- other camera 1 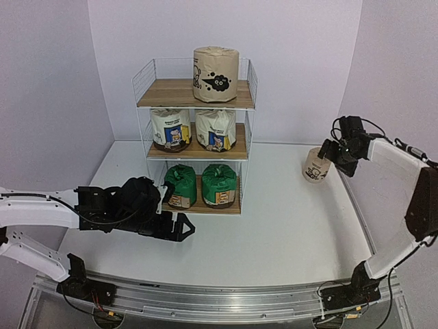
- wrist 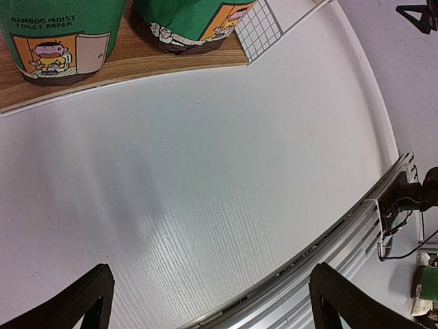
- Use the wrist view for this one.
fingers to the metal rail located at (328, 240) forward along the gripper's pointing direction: 169 mm
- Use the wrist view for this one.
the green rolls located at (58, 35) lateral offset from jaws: left by 100 mm
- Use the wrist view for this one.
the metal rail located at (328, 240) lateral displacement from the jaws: right by 177 mm
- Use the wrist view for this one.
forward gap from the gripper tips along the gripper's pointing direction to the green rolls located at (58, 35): 75 mm
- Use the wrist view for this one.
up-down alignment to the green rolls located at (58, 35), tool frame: up by 113 mm
